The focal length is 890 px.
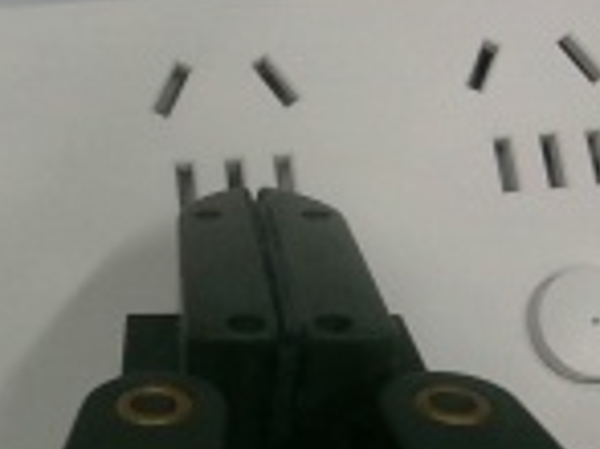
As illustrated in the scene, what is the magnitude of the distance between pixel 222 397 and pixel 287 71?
0.195ft

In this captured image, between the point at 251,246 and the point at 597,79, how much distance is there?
0.204ft

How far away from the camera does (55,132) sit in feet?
0.371

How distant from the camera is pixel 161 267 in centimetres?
11.0

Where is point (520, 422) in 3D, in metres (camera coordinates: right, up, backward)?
(0.018, -0.017, -0.075)

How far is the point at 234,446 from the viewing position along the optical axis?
0.262 feet

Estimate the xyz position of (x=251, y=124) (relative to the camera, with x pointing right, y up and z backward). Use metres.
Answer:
(-0.007, 0.013, -0.118)

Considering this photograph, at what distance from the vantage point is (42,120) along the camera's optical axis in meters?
0.113

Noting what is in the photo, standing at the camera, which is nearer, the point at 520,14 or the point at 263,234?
the point at 263,234

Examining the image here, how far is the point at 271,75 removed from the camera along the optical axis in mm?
123

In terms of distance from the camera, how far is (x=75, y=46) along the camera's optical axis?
11.7cm

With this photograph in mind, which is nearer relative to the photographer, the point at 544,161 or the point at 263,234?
the point at 263,234

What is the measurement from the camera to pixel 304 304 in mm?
82

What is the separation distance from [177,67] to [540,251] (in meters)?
0.053

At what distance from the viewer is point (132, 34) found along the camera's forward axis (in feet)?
0.391

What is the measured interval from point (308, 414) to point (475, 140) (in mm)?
55

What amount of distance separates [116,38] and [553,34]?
2.34 inches

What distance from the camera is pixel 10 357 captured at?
10.4 cm

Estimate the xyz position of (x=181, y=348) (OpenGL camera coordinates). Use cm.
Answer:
(-1.1, -1.2, -8.1)

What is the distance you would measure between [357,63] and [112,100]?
33 millimetres
